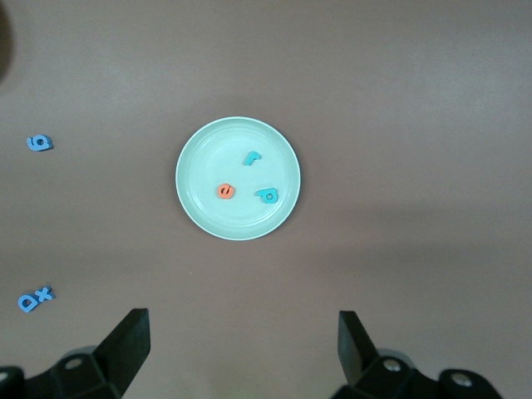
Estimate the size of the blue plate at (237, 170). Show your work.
True span ≈ 19.7 cm
Opposite edges: (175, 178), (299, 178)
Apparent span = 299 - 175 = 124 px
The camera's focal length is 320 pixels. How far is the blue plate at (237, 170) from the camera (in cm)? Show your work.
Depth = focal length * true span / apparent span = 320 * 19.7 / 124 = 50.8 cm
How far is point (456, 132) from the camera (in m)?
0.527
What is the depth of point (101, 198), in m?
0.543
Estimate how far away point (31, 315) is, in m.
0.585
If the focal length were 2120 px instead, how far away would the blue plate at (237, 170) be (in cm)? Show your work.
Depth = focal length * true span / apparent span = 2120 * 19.7 / 124 = 336.8 cm
